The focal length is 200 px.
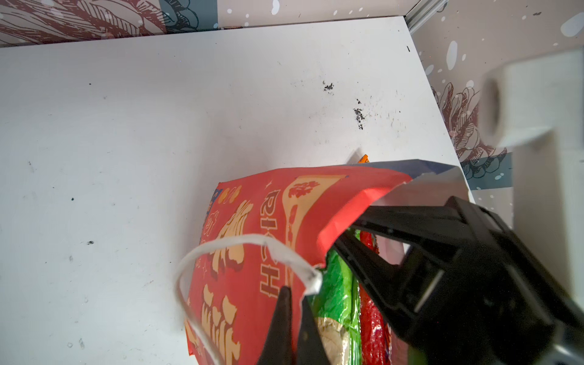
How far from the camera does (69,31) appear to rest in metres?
0.291

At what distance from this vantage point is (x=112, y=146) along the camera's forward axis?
288 millimetres

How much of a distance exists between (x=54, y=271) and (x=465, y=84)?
88.9 cm

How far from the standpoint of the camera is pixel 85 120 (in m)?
0.281

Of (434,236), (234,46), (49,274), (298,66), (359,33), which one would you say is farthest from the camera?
(359,33)

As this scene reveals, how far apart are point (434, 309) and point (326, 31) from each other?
51.9 centimetres

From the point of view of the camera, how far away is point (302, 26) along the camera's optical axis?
1.450ft

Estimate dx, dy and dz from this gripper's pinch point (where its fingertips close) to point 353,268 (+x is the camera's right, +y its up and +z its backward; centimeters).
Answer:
(4.1, -0.3, -3.7)

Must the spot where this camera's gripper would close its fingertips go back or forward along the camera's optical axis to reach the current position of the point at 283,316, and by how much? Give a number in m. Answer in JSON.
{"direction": "back", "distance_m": 0.020}

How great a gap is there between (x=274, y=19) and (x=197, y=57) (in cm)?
18.3

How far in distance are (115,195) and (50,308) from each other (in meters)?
0.135

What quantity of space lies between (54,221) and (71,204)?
0.078 feet

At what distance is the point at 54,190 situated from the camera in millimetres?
259

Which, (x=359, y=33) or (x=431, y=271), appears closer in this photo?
(x=431, y=271)

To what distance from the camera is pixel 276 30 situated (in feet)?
1.365

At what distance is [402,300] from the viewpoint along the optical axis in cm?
11.1

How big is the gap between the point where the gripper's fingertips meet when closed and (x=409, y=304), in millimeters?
68

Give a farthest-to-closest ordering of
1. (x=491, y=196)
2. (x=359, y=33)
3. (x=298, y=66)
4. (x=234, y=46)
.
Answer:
(x=491, y=196), (x=359, y=33), (x=298, y=66), (x=234, y=46)

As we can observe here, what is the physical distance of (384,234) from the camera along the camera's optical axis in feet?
0.375

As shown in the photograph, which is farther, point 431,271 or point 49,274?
point 49,274

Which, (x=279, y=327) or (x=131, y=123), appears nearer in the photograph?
(x=279, y=327)

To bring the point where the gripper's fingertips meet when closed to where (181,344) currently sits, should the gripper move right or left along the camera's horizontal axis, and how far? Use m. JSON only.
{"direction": "left", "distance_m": 0.149}

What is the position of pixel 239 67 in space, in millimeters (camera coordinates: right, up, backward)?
(-93, 189, -375)

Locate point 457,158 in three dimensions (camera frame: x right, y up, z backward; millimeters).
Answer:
(460, 50, -567)

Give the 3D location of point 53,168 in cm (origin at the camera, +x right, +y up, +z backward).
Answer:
(-30.4, 1.1, -26.2)

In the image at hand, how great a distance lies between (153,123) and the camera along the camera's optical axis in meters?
0.310

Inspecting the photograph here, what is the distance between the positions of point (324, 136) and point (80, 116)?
0.382m
